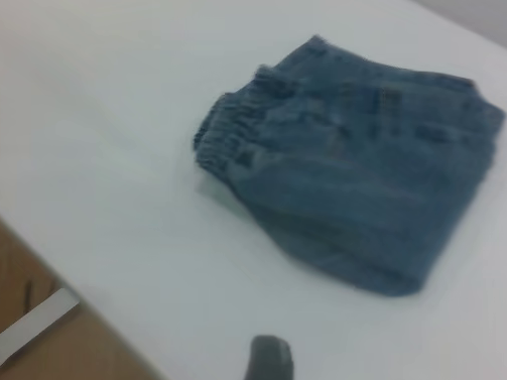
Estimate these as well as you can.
**How wide does the pants measure?
A: 0.174 metres
B: 0.254 metres
C: 0.081 metres
D: 0.119 metres**
B

**How much distance separates the camera from the white power strip?
A: 0.526 metres
B: 1.116 metres**
A

**What's the camera's distance to the pants?
A: 0.594 metres
B: 0.409 metres**
A

